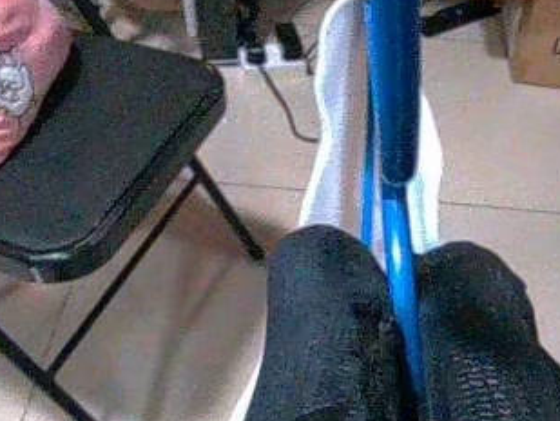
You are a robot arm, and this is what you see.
Prompt: Give a pixel on the black chair, and its distance along the optical axis in cm.
Response: 46,167, 83.5 centimeters

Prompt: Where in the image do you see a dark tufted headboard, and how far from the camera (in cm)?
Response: There isn't a dark tufted headboard in this view.

